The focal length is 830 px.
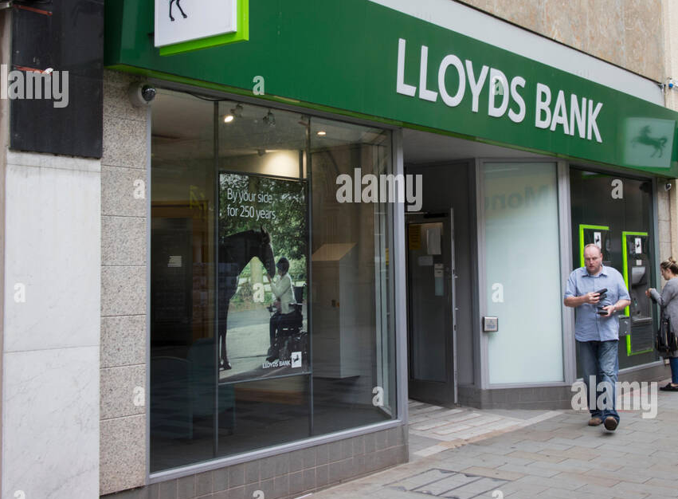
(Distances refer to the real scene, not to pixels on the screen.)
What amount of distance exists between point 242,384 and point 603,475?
3.14 metres

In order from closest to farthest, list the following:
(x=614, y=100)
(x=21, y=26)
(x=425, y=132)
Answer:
1. (x=21, y=26)
2. (x=425, y=132)
3. (x=614, y=100)

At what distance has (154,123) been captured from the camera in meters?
5.75

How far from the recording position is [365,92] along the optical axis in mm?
6945

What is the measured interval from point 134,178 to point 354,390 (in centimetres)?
297

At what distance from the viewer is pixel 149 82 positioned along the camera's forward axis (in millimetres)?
5513

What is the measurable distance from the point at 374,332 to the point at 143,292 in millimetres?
2808

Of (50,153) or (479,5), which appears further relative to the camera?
(479,5)

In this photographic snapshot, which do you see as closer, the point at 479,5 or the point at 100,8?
the point at 100,8

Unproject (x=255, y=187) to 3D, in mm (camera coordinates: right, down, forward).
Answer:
(-649, -482, 6470)

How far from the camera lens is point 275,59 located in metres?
6.08

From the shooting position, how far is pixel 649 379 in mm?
12088

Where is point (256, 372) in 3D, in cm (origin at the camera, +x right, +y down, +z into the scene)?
(-63, 95, 644)

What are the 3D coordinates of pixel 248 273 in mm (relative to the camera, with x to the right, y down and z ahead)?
(-690, 180, 6412)

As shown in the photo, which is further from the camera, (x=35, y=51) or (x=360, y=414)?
(x=360, y=414)

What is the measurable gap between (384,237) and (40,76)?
12.4ft

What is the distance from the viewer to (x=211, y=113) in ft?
20.0

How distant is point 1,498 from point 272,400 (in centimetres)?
233

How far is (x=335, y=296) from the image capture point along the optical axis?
7.31 meters

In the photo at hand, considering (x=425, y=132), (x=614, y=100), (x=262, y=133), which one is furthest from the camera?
(x=614, y=100)

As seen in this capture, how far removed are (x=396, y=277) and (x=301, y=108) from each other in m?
1.94

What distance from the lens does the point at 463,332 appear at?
1026cm

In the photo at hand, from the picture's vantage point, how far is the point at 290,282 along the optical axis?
680 cm
